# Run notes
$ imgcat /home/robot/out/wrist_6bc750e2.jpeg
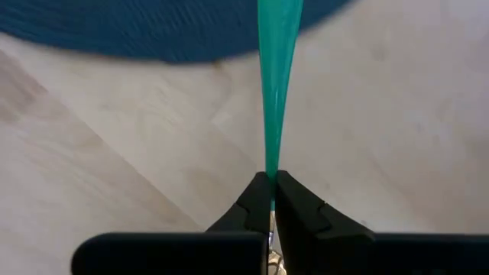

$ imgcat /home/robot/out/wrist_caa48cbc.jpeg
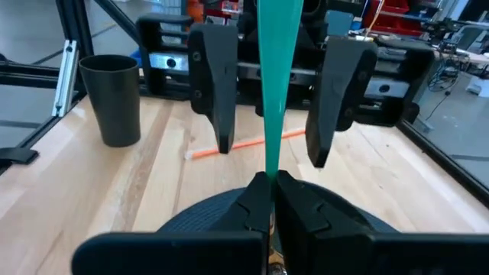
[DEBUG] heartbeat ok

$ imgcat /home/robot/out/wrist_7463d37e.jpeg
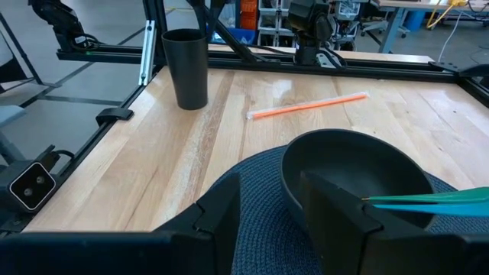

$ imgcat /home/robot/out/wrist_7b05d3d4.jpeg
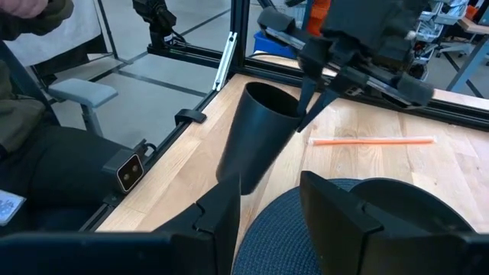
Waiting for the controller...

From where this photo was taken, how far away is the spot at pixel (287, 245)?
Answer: Around 31.7cm.
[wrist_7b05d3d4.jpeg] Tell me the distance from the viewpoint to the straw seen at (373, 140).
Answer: Around 49.7cm.
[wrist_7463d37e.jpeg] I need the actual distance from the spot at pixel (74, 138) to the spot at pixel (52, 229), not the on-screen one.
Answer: Around 167.0cm.
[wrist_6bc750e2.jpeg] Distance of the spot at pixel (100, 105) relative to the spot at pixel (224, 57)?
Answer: Around 7.5cm.
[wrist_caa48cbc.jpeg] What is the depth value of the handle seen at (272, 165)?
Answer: Around 9.8cm.
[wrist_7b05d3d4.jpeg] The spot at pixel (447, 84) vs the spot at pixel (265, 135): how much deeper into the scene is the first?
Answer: Around 231.5cm.
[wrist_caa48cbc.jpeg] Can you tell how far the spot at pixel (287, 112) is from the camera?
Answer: Around 58.7cm.
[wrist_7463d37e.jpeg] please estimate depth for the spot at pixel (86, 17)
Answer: Around 368.3cm.
